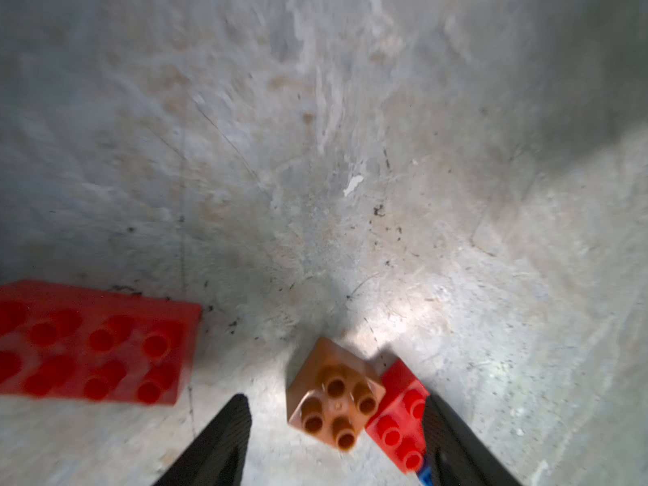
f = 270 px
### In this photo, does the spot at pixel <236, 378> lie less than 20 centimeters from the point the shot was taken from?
Yes.

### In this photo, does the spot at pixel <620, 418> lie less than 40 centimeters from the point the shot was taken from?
Yes.

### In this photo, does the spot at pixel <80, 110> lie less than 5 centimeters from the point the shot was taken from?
No.

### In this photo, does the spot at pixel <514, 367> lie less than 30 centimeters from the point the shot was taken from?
Yes.

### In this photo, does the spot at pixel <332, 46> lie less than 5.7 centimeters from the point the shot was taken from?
No.

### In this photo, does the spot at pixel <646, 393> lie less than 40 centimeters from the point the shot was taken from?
Yes.

